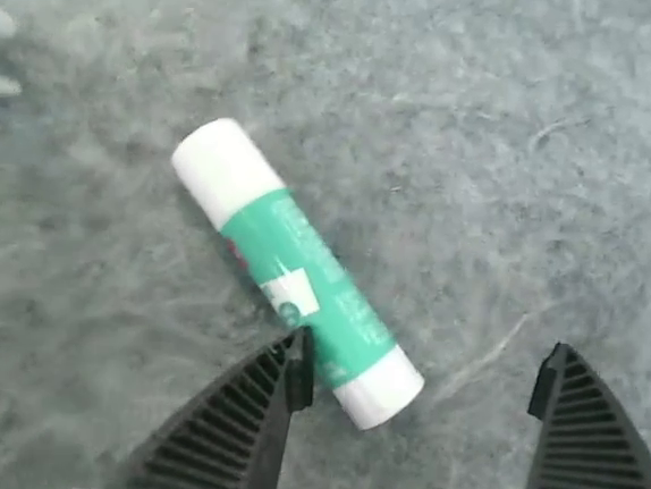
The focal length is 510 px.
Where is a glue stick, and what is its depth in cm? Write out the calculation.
Position in the image: (294, 263)
Edge pixels: (196, 131), (397, 412)
Span in pixels = sqrt((397 - 196)**2 + (412 - 131)**2) = 345 px
Physical span ~ 8.5 cm
Distance = focal length * physical span / span in pixels = 510 * 8.5 / 345 = 12.6 cm
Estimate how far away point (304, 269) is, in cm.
12.3
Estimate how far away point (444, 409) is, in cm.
14.0
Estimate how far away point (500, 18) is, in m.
0.174
